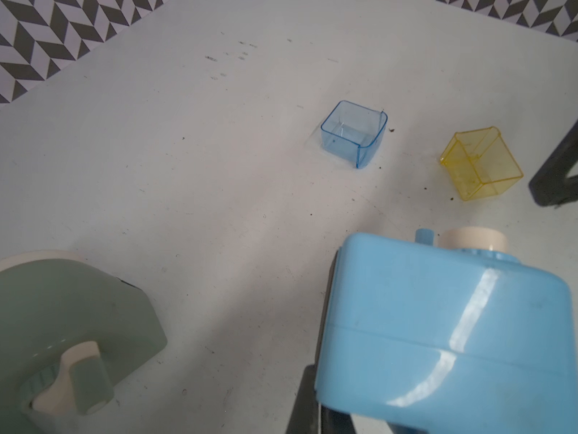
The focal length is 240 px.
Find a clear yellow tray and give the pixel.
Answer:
(480,165)

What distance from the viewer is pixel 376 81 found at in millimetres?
328

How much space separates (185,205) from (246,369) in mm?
157

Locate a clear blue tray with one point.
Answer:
[352, 133]

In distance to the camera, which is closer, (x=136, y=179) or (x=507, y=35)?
(x=136, y=179)

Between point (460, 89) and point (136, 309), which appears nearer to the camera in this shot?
point (136, 309)

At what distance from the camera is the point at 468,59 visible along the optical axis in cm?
34.2

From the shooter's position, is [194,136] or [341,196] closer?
[341,196]

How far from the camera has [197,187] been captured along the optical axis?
0.266 metres

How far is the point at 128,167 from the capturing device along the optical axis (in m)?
0.288

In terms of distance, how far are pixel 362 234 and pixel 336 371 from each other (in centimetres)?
4.0

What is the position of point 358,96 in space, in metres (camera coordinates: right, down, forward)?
(0.092, -0.144, 0.317)

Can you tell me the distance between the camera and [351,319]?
7.1 centimetres

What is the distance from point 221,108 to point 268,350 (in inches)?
10.72

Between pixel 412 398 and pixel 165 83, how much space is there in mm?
415

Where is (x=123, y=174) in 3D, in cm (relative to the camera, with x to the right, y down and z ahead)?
(-17.9, -4.2, 28.3)

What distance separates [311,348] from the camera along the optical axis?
18.2 centimetres

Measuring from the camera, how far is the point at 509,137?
0.880 ft

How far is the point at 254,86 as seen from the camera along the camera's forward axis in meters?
0.340
